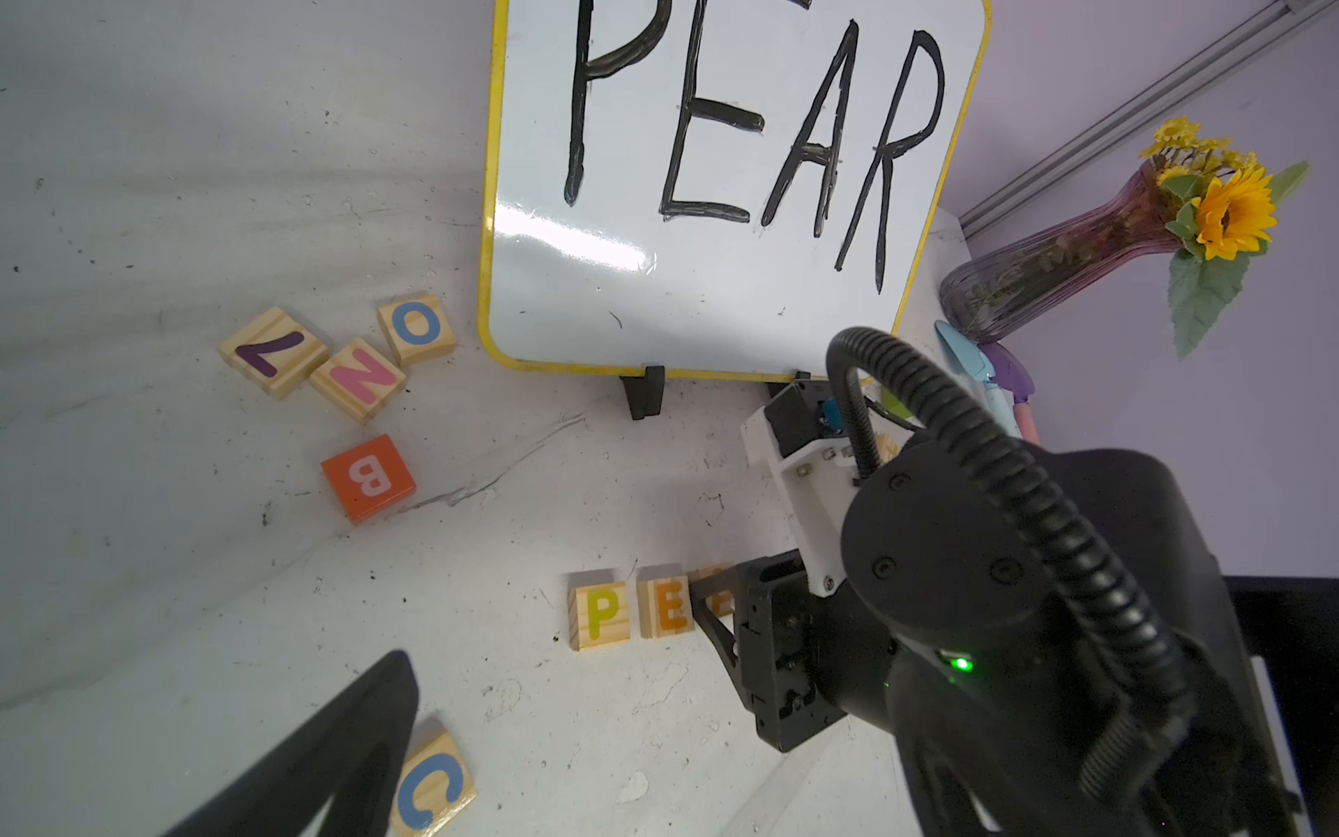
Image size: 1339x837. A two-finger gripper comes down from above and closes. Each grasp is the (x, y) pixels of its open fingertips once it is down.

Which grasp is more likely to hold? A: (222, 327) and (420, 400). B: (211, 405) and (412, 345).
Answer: A

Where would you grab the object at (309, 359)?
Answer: [[210, 342], [416, 400]]

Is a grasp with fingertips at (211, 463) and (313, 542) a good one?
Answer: No

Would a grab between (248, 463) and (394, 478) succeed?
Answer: No

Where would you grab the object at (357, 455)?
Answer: [[309, 511], [423, 457]]

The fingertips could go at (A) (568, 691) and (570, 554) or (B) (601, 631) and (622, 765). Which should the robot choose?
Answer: A

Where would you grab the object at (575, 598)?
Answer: [[587, 550], [599, 686]]

